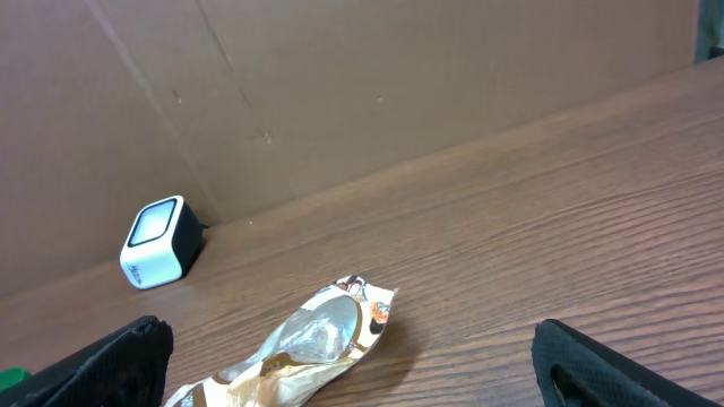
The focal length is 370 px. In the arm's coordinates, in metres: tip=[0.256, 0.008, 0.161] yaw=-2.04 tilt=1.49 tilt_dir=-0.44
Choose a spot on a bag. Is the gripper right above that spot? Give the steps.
Bag: at (322, 332)
Going straight down, the gripper lands: below the image
Error right in the image ≈ -0.075 m
Error up in the image ≈ 0.126 m
Image right, in the arm's axes = (cos(yaw), sin(yaw)) = (cos(-2.04), sin(-2.04)) = (-0.452, -0.892)
Image up, in the arm's axes = (-sin(yaw), cos(yaw)) = (0.892, -0.452)
Move = error right × image right + error up × image up = -0.075 × (-0.452, -0.892) + 0.126 × (0.892, -0.452) = (0.146, 0.010) m
Goal = tip + move = (0.256, 0.008) + (0.146, 0.010) = (0.402, 0.018) m
Distance to move = √(0.146² + 0.010²) = 0.146 m
Lined up (within 0.02 m)? 0.146 ≥ 0.02, so no
